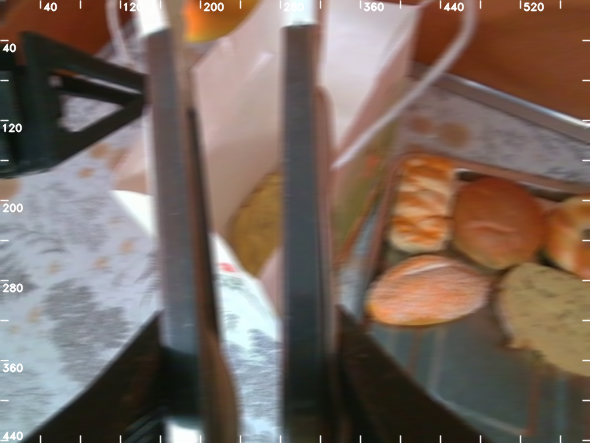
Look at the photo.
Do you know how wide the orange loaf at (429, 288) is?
The orange loaf at (429, 288): about 0.066 meters.
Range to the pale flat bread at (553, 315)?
Roughly 0.399 meters.
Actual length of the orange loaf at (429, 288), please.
Probably 0.112 meters.
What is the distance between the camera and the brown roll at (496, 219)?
0.424 meters from the camera.
